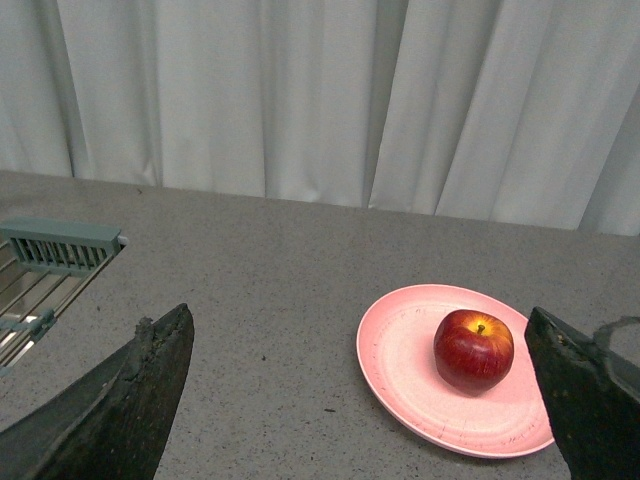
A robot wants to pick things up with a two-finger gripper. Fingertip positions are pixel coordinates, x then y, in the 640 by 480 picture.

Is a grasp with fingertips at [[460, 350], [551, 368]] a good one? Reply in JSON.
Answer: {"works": false, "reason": "finger_hits_object"}

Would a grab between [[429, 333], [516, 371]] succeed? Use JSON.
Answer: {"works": true}

